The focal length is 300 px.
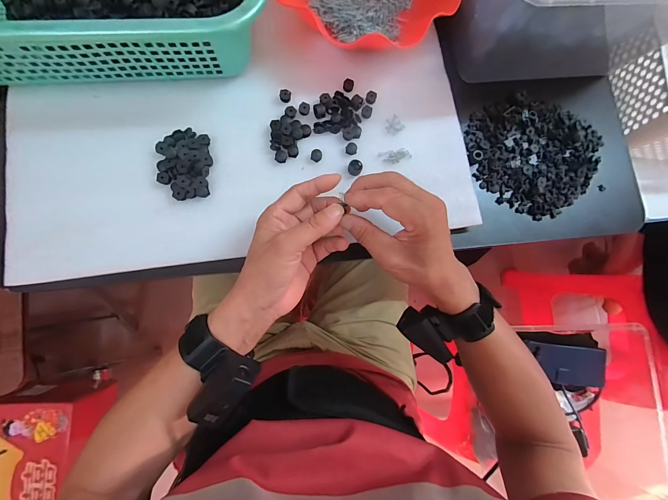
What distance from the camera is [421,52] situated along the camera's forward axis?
39.5 cm

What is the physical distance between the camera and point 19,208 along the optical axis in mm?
312

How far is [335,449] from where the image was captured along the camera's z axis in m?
0.282

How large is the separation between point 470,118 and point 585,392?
24.49 inches

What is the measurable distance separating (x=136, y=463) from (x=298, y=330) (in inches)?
9.56

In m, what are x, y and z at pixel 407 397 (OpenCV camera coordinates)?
(0.115, 0.232, 0.473)

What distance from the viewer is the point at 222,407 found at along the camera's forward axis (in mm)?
249

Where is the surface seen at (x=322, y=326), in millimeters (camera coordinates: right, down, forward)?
(-21, 136, 532)

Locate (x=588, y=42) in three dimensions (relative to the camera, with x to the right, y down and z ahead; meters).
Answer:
(0.306, -0.249, 0.362)

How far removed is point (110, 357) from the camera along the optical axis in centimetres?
95.8

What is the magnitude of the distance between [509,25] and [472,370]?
38.1 cm

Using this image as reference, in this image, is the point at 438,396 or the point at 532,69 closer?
the point at 532,69

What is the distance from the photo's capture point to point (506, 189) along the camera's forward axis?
15.48 inches

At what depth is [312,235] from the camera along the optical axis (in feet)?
0.882

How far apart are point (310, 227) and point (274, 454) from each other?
211mm

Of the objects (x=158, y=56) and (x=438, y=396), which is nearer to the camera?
(x=158, y=56)

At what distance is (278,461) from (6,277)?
1.065 feet

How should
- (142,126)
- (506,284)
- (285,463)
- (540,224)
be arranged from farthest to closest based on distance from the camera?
1. (506,284)
2. (540,224)
3. (142,126)
4. (285,463)

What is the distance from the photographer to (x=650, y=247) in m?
0.702

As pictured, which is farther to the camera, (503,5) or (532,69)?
(532,69)

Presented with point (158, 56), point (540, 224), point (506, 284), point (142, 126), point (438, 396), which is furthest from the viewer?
point (506, 284)

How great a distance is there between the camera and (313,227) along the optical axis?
268 mm

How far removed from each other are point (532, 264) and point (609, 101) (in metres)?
0.879
